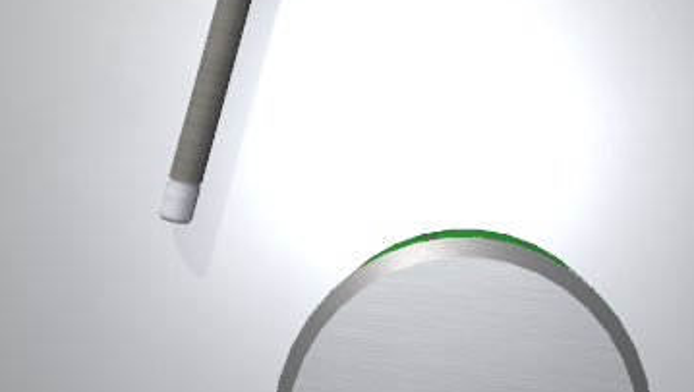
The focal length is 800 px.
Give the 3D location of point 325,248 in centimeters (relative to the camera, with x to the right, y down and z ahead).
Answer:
(-0.5, 1.3, 21.5)

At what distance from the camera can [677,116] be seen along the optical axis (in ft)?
0.656

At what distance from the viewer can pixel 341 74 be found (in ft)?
0.700

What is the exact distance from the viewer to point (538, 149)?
0.676ft

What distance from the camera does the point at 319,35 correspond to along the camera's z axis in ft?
0.702

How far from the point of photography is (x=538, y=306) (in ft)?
0.568

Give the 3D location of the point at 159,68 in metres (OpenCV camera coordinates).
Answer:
(-0.049, -0.035, 0.221)

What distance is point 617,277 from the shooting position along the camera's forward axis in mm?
204

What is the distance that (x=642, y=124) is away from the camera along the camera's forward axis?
202mm

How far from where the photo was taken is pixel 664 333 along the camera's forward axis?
20.2 centimetres

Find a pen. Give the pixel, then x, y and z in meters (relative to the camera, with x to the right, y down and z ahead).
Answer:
(223, 39), at (-0.031, -0.041, 0.210)
